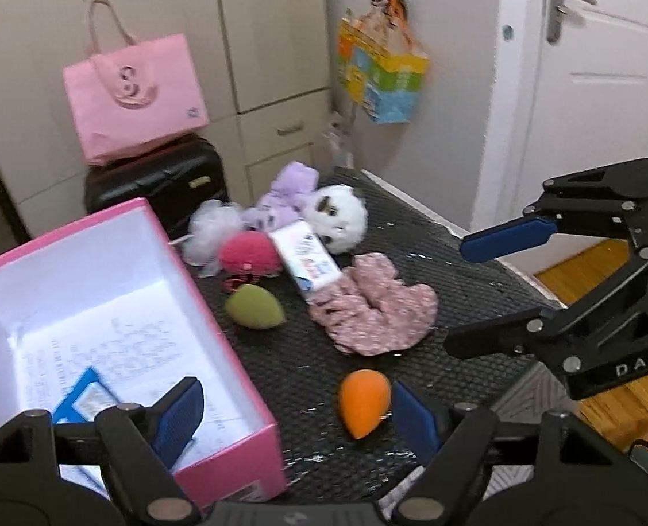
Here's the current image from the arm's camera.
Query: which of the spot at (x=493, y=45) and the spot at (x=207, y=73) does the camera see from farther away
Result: The spot at (x=207, y=73), it's more distant.
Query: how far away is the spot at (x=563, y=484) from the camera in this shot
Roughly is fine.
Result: 6 centimeters.
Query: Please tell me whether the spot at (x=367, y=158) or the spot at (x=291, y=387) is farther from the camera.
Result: Looks like the spot at (x=367, y=158).
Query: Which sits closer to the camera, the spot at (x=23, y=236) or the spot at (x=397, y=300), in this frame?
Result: The spot at (x=397, y=300) is the nearer one.
